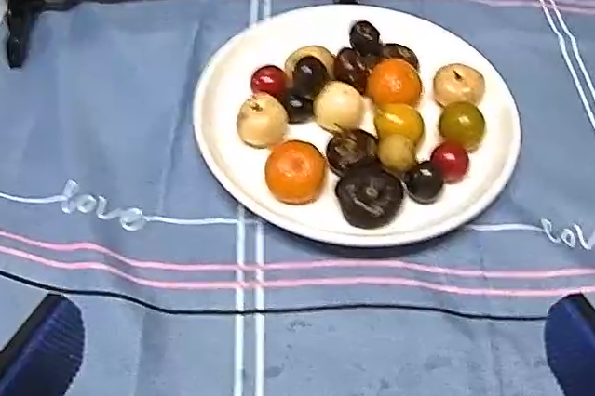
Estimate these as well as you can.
Taking the green-yellow fruit at pixel <464, 124> as the reference point, is the big dark wrinkled fruit at pixel <371, 196> to the right or to the left in the picture?
Answer: Left.
Is the large orange at pixel <294, 170> less than 0.074 metres wide from edge to edge? Write 1 for yes and 0 for no.
Answer: 1
In this photo, with respect to the green-yellow fruit at pixel <464, 124>, does the large orange at pixel <294, 170> appear left or right?
Answer: Left.
